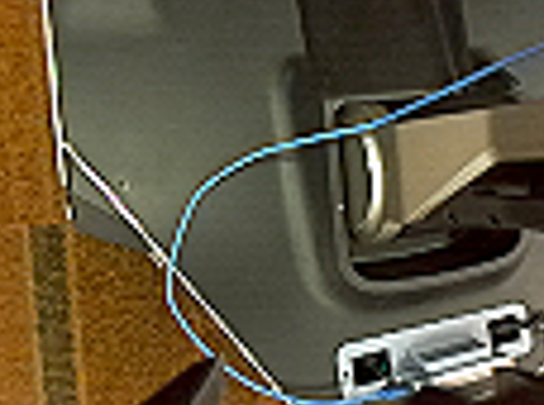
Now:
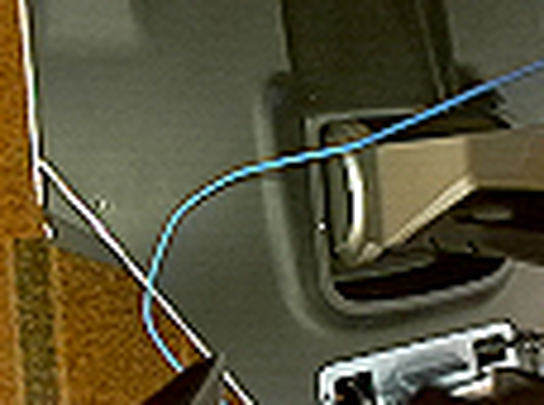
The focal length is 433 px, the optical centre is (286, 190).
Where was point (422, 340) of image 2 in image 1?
[436, 321]
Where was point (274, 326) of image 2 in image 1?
[293, 305]
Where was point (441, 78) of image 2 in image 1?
[455, 64]
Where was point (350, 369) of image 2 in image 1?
[367, 348]
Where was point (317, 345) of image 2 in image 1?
[335, 325]
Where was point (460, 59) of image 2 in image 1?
[474, 43]
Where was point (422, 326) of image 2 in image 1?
[437, 306]
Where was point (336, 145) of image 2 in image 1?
[353, 125]
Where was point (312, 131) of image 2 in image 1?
[330, 111]
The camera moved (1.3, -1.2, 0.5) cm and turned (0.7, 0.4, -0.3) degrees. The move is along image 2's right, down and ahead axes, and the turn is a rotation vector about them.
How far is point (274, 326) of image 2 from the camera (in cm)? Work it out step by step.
Match in image 1: (293, 305)
Lens distortion: small
With the camera's turn undone = (293, 305) rotated by (-0.7, -0.4, 0.3) degrees = (289, 311)
Shift in x = 289 - 274 = 15 px
Pixels from centre = 289 - 286 = 3 px
Depth = (focal length * move right - pixels from centre * move ahead) / shift = (433 * 1.3 - 3 * 0.5) / 15 = (562.9 - 1.5) / 15 = 561.4 / 15 = 37.4 cm
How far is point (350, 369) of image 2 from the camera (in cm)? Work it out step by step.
Match in image 1: (367, 348)
Lens distortion: small
With the camera's turn undone = (367, 348) rotated by (-0.7, -0.4, 0.3) degrees = (363, 354)
Shift in y = 354 - 369 = -15 px
Pixels from centre = 354 - 190 = 164 px
Depth = (focal length * move down - pixels from centre * move ahead) / shift = (433 * (-1.2) - 164 * 0.5) / (-15) = (-519.6 - 82) / (-15) = -601.6 / (-15) = 40.1 cm
